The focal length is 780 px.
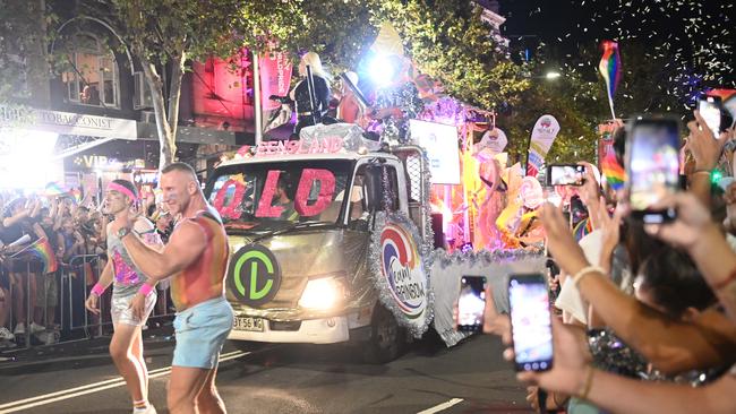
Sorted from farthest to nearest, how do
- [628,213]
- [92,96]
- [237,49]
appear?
[92,96]
[237,49]
[628,213]

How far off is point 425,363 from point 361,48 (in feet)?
40.3

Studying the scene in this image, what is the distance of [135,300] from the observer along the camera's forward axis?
5691 millimetres

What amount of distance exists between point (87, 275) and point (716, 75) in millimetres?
23027

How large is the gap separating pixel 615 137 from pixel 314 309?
548cm

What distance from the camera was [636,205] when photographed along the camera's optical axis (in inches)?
65.3

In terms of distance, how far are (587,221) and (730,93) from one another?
1.42m

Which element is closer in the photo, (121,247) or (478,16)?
(121,247)

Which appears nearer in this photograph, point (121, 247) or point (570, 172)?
point (570, 172)

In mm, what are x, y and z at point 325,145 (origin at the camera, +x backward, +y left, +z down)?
(-8945, 485, -704)

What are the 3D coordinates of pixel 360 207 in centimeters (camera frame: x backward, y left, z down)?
(-845, 8, 1)

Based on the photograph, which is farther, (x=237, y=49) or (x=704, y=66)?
(x=704, y=66)

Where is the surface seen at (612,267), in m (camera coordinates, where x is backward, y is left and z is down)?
(-2.97, -0.92, 0.23)

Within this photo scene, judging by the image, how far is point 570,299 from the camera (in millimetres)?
3355

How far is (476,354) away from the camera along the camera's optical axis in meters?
9.20

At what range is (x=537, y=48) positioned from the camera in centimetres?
4050

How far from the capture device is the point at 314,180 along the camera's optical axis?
8445 mm

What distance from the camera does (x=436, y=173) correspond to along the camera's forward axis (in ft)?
38.0

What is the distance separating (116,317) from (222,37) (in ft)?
36.5

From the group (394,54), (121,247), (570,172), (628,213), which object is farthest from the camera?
(394,54)

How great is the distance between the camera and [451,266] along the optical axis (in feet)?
30.9

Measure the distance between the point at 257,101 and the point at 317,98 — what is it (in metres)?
11.0

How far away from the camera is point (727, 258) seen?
1.81 m
